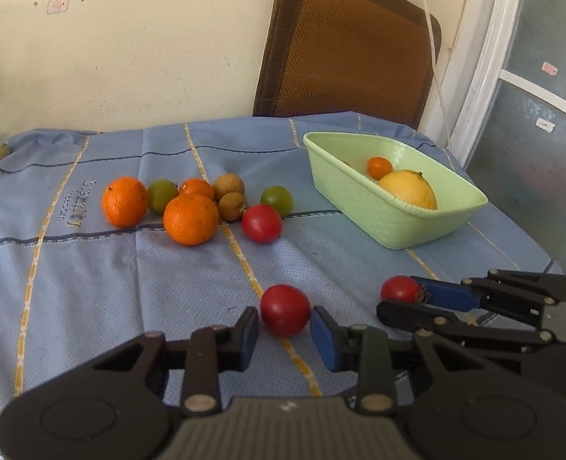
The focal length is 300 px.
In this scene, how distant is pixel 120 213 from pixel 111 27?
1.015 ft

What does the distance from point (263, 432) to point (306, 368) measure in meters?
0.106

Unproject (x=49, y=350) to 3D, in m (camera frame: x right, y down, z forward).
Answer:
(-0.129, 0.064, 0.117)

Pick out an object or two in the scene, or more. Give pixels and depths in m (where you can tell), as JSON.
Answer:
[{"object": "green basket", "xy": [397, 225], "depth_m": 0.229}, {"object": "white cable", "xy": [432, 49]}, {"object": "smooth red tomato", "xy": [285, 309], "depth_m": 0.141}]

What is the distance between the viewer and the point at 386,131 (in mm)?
551

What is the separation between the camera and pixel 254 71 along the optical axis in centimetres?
42.1

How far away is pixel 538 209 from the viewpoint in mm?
425

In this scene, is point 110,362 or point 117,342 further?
point 117,342

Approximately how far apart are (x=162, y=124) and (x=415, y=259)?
0.399 metres

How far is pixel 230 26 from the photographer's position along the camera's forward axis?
36.1cm

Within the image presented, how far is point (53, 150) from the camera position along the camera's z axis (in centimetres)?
31.3

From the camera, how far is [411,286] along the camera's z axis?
18.0 centimetres

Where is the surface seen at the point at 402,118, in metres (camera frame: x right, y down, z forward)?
(0.255, -0.243, 0.573)

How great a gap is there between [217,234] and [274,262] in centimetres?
5.1

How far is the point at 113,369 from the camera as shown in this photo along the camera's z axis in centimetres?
7.2

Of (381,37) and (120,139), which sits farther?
(381,37)

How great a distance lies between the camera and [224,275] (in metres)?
0.193

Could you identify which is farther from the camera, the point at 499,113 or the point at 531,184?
the point at 499,113
